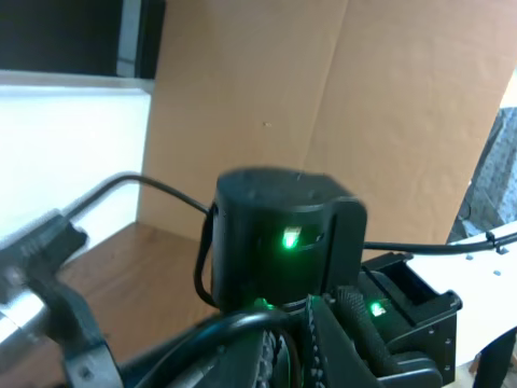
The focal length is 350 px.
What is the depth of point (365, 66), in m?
0.80
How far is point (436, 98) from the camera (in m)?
0.81
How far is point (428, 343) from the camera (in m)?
0.18
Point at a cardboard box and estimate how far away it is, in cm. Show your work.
Position in the image: (343, 87)
Edges: (150, 121), (492, 121)
Size in the image = 492 - 150 = 342 px
Actual size ≈ 83.4 cm
Depth = focal length × actual size / size in the image = 350 × 83.4 / 342 = 85.4 cm
